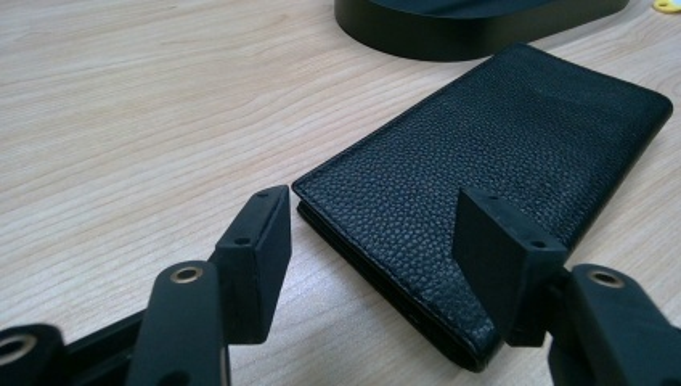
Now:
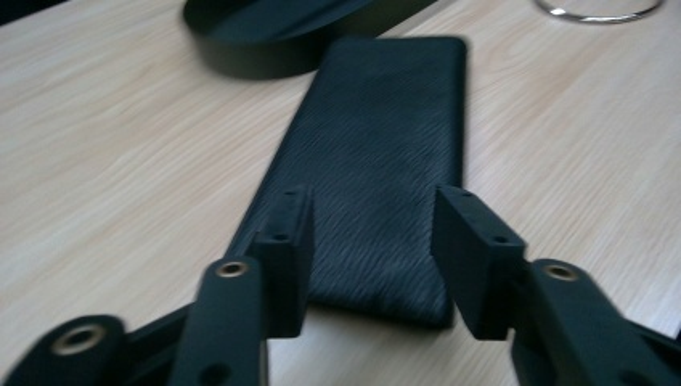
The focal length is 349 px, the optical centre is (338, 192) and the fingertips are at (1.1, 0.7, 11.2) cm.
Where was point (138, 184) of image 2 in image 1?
[280, 127]
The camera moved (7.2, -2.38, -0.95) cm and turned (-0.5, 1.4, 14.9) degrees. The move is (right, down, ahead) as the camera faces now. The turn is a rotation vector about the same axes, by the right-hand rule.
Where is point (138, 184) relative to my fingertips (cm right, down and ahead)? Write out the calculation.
In image 1: (280, 127)
Lens distortion: small
With the camera's turn undone = (280, 127) rotated by (0.5, -1.4, -14.9) degrees = (256, 142)
Disparity in x = 256 − 138 = 118 px
Pixels from centre = 256 − 338 = -82 px
Depth = (focal length × move right − pixels from centre × move ahead) / disparity = (349 × 7.2 − (-82) × (-0.95)) / 118 = (2512.8 − 77.9) / 118 = 2434.9 / 118 = 20.6 cm
Right of the camera = (x − centre x) × depth / focal length = (138 − 338) × 20.6 / 349 = -11.8 cm
Down from the camera = (y − centre y) × depth / focal length = (184 − 192) × 20.6 / 349 = -0.5 cm
From the fingertips = (right, down, depth) − fingertips = (-11.8, -0.5, 20.6) − (1.1, 0.7, 11.2) = (-12.9, -1.2, 9.4) cm
Between the fingers? no
